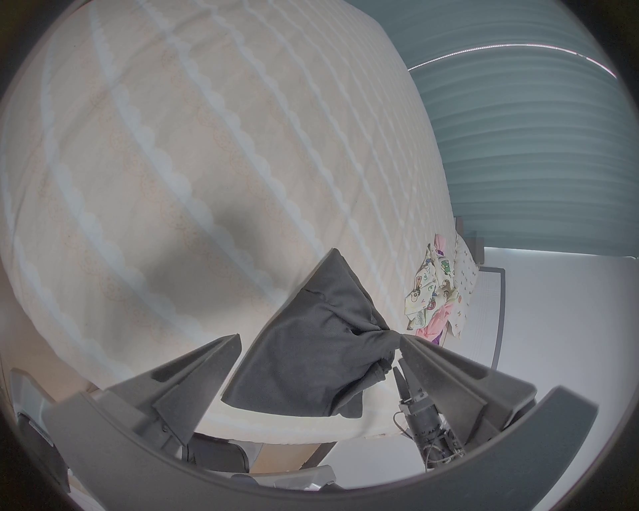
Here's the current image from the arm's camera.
Query: Which is farther away in this picture, point 360,407 or point 463,229?
[A] point 360,407
[B] point 463,229
Result: B
Query: Let me know the depth of point 273,371.
[A] 0.098 m
[B] 0.284 m
[C] 0.167 m
Result: C
Query: What distance separates point 347,100 from the camera?
[A] 0.239 m
[B] 0.525 m
[C] 2.531 m
[D] 1.152 m
Result: A
Query: Can you measure point 407,300 to point 345,383?
[A] 0.485 m
[B] 0.166 m
[C] 0.283 m
Result: C
Query: Given point 407,300 and point 318,320, return the one farther from the camera.
[A] point 318,320
[B] point 407,300
Result: B
Query: In three-dimensional space, how far apart are point 273,371 and point 360,407?
[A] 0.178 m
[B] 0.272 m
Result: B
